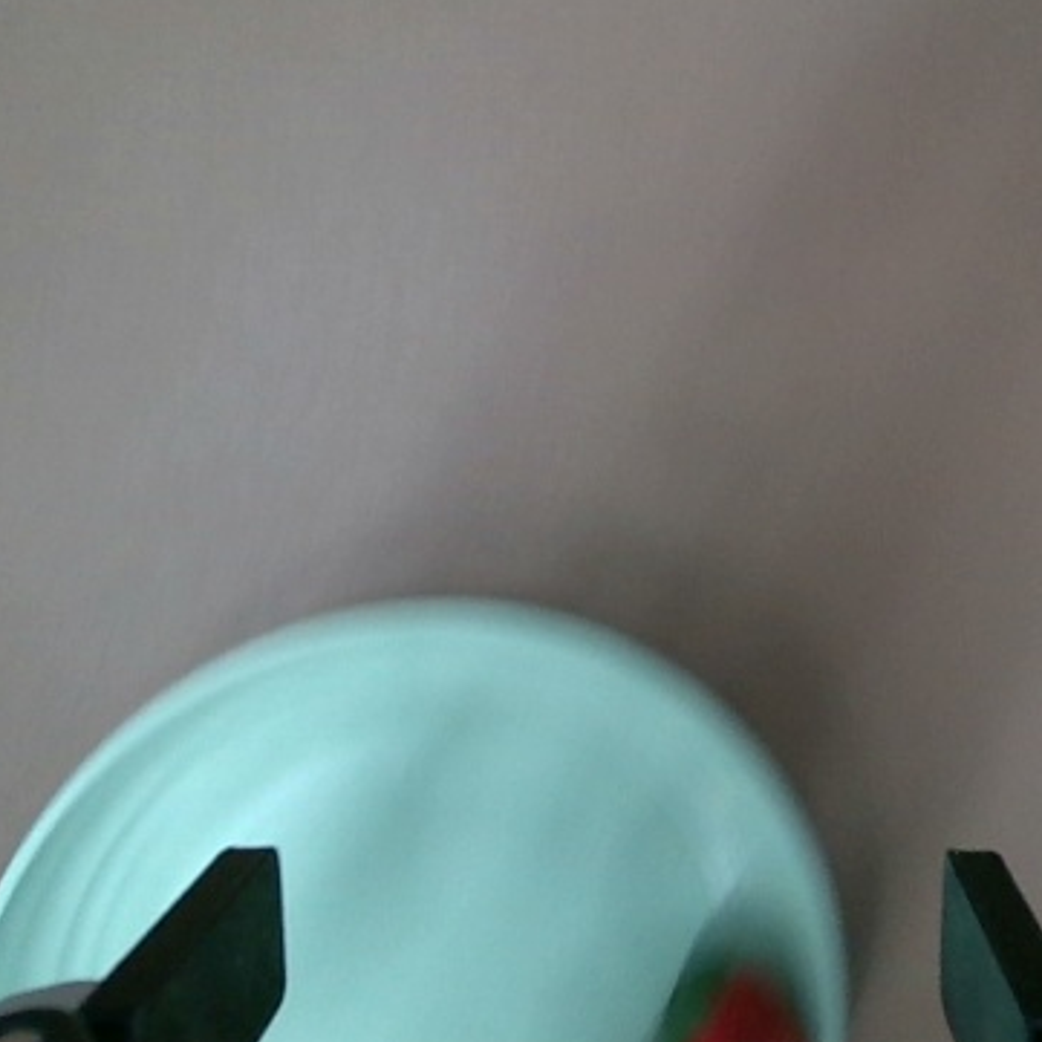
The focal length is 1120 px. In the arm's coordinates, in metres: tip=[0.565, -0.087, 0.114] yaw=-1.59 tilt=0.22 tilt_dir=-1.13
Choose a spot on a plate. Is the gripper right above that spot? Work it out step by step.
Plate: pixel (391, 818)
Spot straight below the gripper: (558, 710)
Error right in the image ≈ -0.041 m
Error up in the image ≈ -0.025 m
Image right, in the arm's axes = (cos(yaw), sin(yaw)) = (cos(-1.59), sin(-1.59)) = (-0.019, -1.000)
Image up, in the arm's axes = (-sin(yaw), cos(yaw)) = (1.000, -0.019)
Move = error right · image right + error up · image up = -0.041 · (-0.019, -1.000) + (-0.025) · (1.000, -0.019) = (-0.024, 0.041) m
Target = tip + move = (0.565, -0.087) + (-0.024, 0.041) = (0.541, -0.046) m
Length of the move = √((-0.024)² + 0.041²) = 0.048 m
Lined up (within 0.02 m)? 0.048 ≥ 0.02, so no
